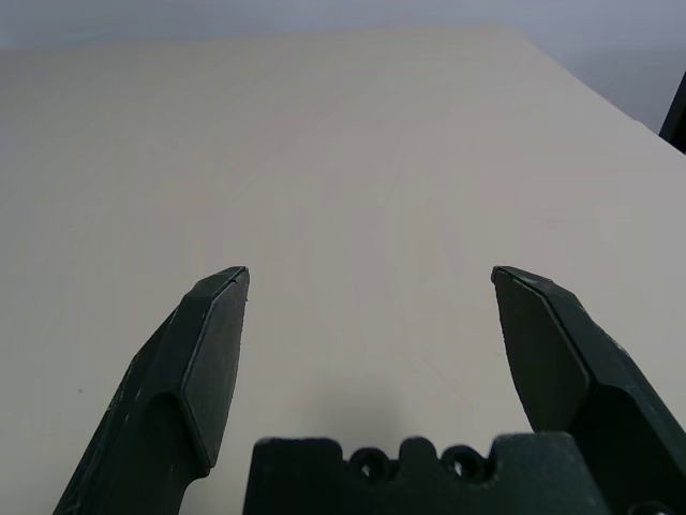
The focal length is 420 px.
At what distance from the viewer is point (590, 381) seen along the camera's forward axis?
78 mm

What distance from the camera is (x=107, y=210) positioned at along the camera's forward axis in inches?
13.67

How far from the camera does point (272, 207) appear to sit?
0.333 meters

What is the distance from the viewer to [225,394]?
10.1cm

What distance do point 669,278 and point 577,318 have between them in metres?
0.209

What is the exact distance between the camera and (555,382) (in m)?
0.089

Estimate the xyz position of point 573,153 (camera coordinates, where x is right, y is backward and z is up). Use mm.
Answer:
(201, -355, 87)

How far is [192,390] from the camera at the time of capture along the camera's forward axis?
7.9 cm

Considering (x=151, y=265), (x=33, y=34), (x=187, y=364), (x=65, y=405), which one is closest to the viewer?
(x=187, y=364)

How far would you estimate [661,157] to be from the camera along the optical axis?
340 millimetres

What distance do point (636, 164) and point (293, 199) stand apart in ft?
0.907

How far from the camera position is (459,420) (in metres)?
0.188

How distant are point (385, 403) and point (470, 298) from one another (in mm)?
86

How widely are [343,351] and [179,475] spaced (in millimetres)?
148

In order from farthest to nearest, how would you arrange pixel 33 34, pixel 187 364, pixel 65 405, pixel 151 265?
1. pixel 33 34
2. pixel 151 265
3. pixel 65 405
4. pixel 187 364

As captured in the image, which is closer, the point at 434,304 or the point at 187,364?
the point at 187,364

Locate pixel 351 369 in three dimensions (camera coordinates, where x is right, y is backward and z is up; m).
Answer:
(0.007, -0.213, -0.057)

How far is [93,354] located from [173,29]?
1.998 feet

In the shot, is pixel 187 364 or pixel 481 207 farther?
pixel 481 207

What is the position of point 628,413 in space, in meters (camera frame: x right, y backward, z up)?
(0.051, -0.073, -0.027)

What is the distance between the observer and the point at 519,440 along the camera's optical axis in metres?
0.060

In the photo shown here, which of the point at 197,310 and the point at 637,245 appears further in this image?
the point at 637,245

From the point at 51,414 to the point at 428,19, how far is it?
685mm
